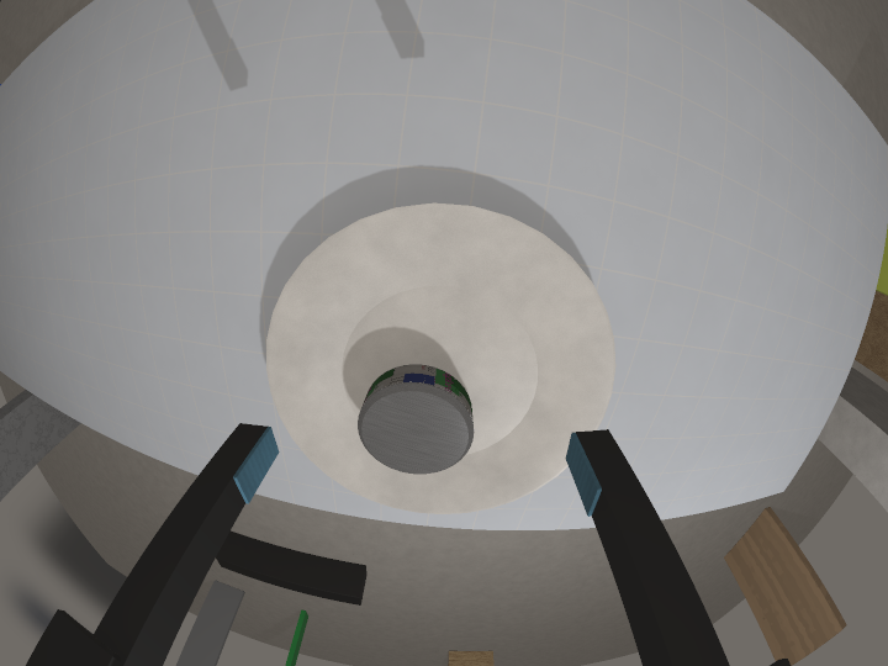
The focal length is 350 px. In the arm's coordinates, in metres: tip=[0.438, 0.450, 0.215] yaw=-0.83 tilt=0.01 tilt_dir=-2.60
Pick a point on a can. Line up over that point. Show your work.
Can: at (417, 419)
Where the gripper would land: (436, 301)
Offset right in the picture ≈ -0.013 m
Offset up in the picture ≈ -0.073 m
Picture right, in the arm's axes = (cos(yaw), sin(yaw)) = (cos(-0.83), sin(-0.83)) = (0.675, -0.738)
Picture up, in the arm's axes = (-sin(yaw), cos(yaw)) = (0.738, 0.675)
Move = offset right × picture right + offset up × picture up = -0.013 × (0.675, -0.738) + (-0.073) × (0.738, 0.675) = (-0.063, -0.040) m
Goal = tip + move = (0.438, 0.450) + (-0.063, -0.040) = (0.375, 0.410) m
Length of the move = √((-0.063)² + (-0.040)²) = 0.075 m
Lined up to begin with (within 0.02 m)? 0.075 ≥ 0.02, so no
